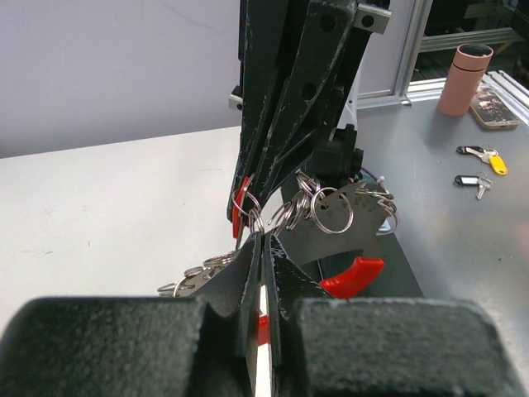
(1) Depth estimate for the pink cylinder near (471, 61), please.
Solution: Approximately 62.7 centimeters
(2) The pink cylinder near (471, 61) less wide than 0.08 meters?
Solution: Yes
